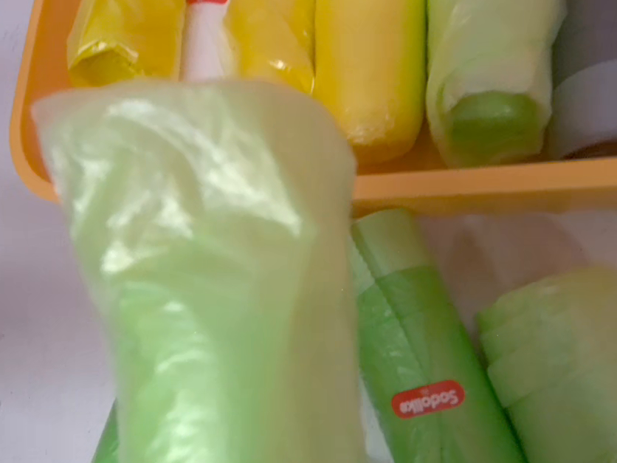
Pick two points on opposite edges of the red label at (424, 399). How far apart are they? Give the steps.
Actual size: about 2.6 cm
Edges: (393, 407), (463, 391)
Apparent size = sqrt((463 - 393)^2 + (407 - 391)^2) = 72 px
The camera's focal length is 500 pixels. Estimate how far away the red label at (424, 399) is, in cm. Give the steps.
Depth = focal length * actual size / apparent size = 500 * 2.6 / 72 = 18.1 cm
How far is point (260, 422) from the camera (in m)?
0.066
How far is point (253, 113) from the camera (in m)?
0.069
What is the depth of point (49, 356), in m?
0.314
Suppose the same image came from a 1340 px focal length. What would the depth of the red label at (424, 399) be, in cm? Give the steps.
Depth = focal length * actual size / apparent size = 1340 * 2.6 / 72 = 48.4 cm
